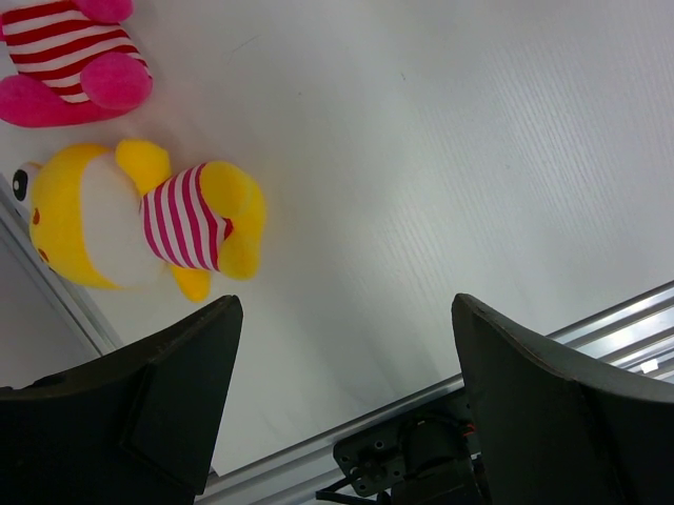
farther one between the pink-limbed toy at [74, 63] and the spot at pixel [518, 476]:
the pink-limbed toy at [74, 63]
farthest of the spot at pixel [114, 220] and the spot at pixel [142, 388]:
the spot at pixel [114, 220]
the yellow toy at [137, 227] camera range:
308mm
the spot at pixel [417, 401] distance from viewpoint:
414mm
